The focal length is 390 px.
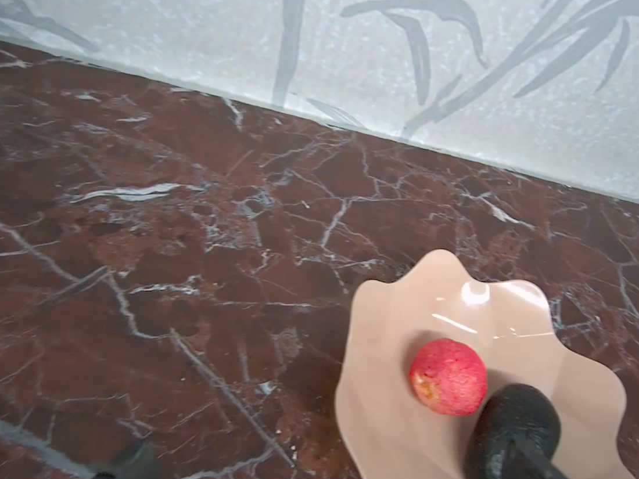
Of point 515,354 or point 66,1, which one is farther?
point 66,1

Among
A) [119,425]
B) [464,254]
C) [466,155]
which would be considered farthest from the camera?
[466,155]

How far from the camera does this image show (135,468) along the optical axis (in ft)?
0.28

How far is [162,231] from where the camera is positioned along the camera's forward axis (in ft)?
1.25

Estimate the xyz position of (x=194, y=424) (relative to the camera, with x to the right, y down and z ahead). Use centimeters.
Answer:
(-9.2, 12.8, 29.1)

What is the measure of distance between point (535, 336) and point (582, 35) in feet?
1.29

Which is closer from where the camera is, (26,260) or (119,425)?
(119,425)

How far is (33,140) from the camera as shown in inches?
16.00

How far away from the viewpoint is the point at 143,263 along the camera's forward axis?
1.170 ft

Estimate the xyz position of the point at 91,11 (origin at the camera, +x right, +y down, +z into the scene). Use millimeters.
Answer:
(-284, -266, 494)

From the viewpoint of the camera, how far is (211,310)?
347mm

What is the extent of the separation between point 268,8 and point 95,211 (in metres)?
0.31

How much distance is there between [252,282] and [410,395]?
0.17 meters

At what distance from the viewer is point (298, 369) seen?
335mm

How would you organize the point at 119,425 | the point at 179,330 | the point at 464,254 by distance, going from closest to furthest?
the point at 119,425 < the point at 179,330 < the point at 464,254

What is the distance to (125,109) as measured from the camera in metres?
0.47

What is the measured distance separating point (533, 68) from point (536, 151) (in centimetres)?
14.3

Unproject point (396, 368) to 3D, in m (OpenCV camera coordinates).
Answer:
(0.068, 0.106, 0.341)

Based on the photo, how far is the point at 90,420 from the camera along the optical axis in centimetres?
27.6

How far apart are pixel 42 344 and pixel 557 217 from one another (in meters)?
0.63

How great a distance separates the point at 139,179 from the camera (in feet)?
1.35

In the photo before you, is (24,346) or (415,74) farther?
(415,74)

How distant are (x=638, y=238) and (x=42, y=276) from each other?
77.3cm
